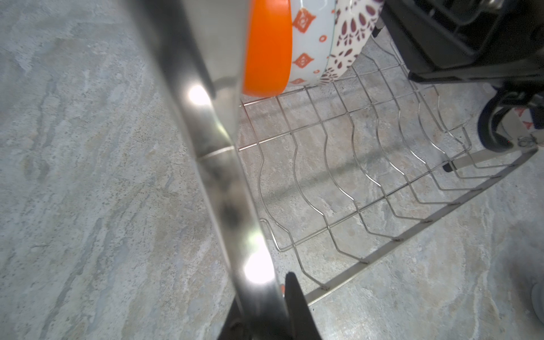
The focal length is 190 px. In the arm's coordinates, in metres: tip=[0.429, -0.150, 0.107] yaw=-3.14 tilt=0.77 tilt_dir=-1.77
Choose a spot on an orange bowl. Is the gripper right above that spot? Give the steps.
Orange bowl: pixel (271, 31)
Spot straight below the gripper: (246, 259)
Error right in the picture ≈ -0.002 m
Error up in the picture ≈ 0.123 m
Picture right, in the arm's axes = (cos(yaw), sin(yaw)) = (cos(-3.14), sin(-3.14)) = (-1.000, -0.002)
Picture up, in the arm's axes = (-sin(yaw), cos(yaw)) = (0.002, -1.000)
Move = error right × picture right + error up × picture up = -0.002 × (-1.000, -0.002) + 0.123 × (0.002, -1.000) = (0.002, -0.123) m
Goal = tip + move = (0.429, -0.150) + (0.002, -0.123) = (0.431, -0.273) m
Distance to move = √(0.002² + (-0.123)²) = 0.123 m
Lined up (within 0.02 m)? 0.123 ≥ 0.02, so no
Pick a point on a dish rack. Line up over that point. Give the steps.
Dish rack: pixel (374, 109)
Spot straight below the gripper: (246, 259)
Error right in the picture ≈ 0.177 m
Error up in the picture ≈ 0.182 m
Picture right, in the arm's axes = (cos(yaw), sin(yaw)) = (cos(-3.14), sin(-3.14)) = (-1.000, -0.002)
Picture up, in the arm's axes = (-sin(yaw), cos(yaw)) = (0.002, -1.000)
Move = error right × picture right + error up × picture up = 0.177 × (-1.000, -0.002) + 0.182 × (0.002, -1.000) = (-0.177, -0.182) m
Goal = tip + move = (0.429, -0.150) + (-0.177, -0.182) = (0.252, -0.332) m
Distance to move = √((-0.177)² + (-0.182)²) = 0.254 m
Lined up before the move (within 0.02 m)? 0.254 ≥ 0.02, so no
